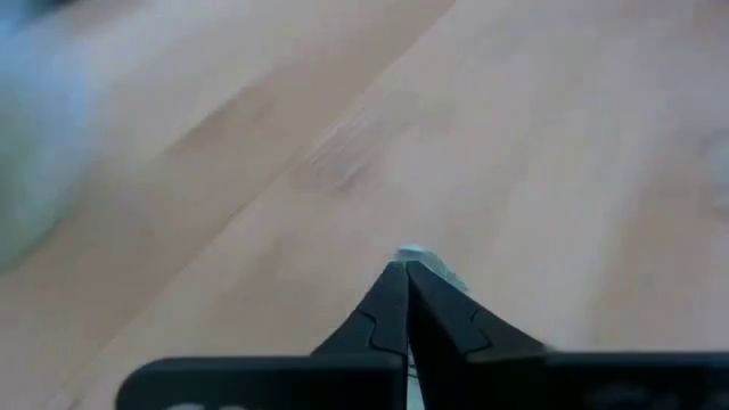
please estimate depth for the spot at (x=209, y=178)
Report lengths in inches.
Roughly 6.2 inches.
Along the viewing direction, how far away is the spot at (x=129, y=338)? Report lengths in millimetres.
Around 127 millimetres.
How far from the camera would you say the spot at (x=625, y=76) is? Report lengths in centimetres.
The spot at (x=625, y=76) sits about 22.2 centimetres away.
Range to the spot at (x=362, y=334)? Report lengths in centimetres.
Maybe 6.4 centimetres.
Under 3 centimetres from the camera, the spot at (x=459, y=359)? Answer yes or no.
No.
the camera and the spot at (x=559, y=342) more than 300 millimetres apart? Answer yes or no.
No.
